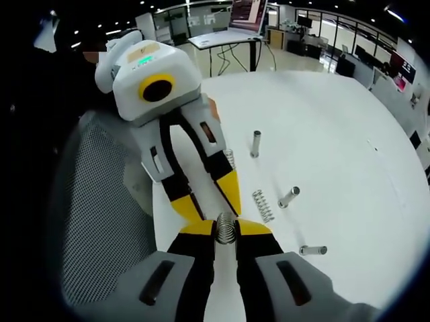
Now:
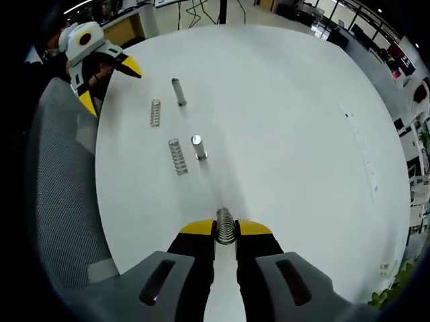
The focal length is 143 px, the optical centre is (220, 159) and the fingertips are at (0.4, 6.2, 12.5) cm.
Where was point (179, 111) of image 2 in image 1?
[252, 161]
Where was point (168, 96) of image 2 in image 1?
[238, 145]
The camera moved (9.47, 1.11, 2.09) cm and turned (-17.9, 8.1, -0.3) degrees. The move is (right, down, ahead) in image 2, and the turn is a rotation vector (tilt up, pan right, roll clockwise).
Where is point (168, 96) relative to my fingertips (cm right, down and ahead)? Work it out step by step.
Match in image 1: (238, 145)
Lens distortion: too large to triangulate
Depth by eye ≈ 24.3 cm
Right of the camera ≈ -9.9 cm
Down from the camera ≈ -12.2 cm
From the fingertips = (right, down, depth) - fingertips = (-9.9, -12.2, 24.3) - (0.4, 6.2, 12.5) = (-10.3, -18.4, 11.8) cm
If I closed now, would that point be between the fingertips? no
